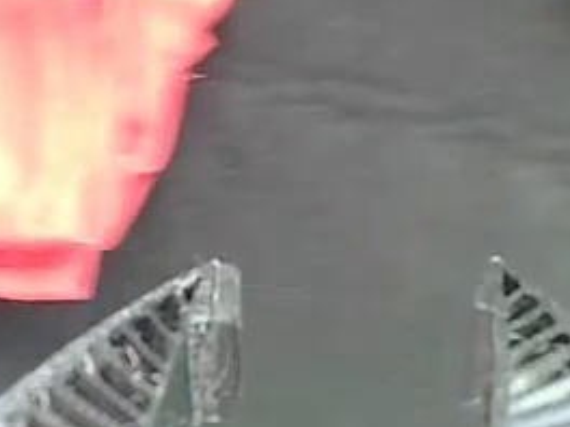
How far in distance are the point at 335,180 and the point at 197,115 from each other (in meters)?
0.042

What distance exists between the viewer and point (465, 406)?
0.267 meters

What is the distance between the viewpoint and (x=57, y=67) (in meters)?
0.236

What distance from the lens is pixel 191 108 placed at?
0.882 ft

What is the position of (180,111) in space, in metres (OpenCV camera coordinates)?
(-0.029, -0.028, 0.269)

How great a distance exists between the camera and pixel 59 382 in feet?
0.341

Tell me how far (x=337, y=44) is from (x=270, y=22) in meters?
0.020

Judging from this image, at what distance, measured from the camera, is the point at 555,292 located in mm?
269

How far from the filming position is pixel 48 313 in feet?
0.871

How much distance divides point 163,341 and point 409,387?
16.3 centimetres

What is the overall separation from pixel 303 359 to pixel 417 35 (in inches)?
3.71

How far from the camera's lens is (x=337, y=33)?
0.270 metres

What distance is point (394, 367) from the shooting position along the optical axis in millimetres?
267

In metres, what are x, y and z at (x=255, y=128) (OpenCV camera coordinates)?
(-0.008, -0.023, 0.269)

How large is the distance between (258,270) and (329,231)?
2.2 cm

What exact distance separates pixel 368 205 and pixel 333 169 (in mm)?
14

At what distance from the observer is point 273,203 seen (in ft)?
0.880

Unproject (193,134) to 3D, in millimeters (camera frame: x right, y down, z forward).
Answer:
(-25, -22, 269)
